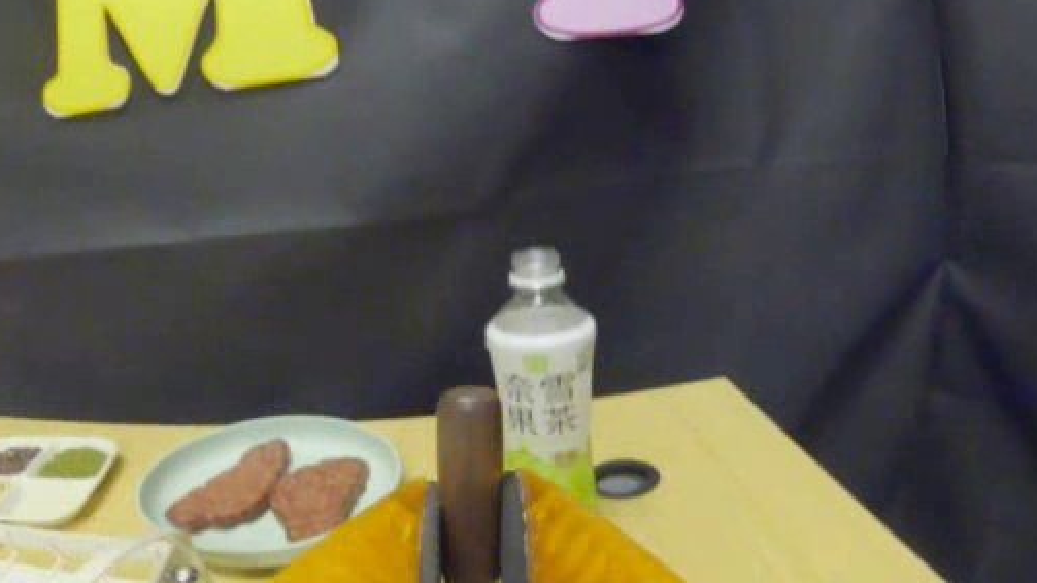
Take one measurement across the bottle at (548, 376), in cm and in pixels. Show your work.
True span ≈ 5.2 cm
Edge pixels: (493, 376), (592, 377)
Span in pixels = √((592 - 493)² + (377 - 376)²) = 99 px
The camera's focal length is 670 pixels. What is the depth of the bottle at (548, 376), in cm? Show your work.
Distance from the camera = focal length × true span / span in pixels = 670 × 5.2 / 99 = 35.2 cm
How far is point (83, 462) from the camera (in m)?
0.51
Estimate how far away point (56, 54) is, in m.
0.61
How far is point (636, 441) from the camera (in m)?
0.56
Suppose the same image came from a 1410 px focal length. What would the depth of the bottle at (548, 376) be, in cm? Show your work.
Distance from the camera = focal length × true span / span in pixels = 1410 × 5.2 / 99 = 74.1 cm
